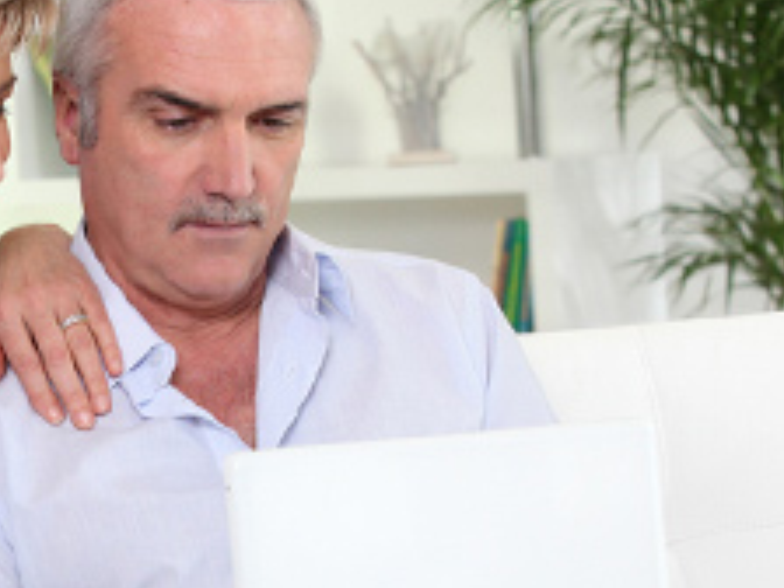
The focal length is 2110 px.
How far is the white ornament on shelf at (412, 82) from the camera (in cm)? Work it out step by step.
Endpoints: (421, 23), (420, 163)
Actual size: about 32.5 cm
Apparent size = sqrt((421 - 420)^2 + (163 - 23)^2) = 140 px
Depth = focal length * actual size / apparent size = 2110 * 32.5 / 140 = 489.8 cm
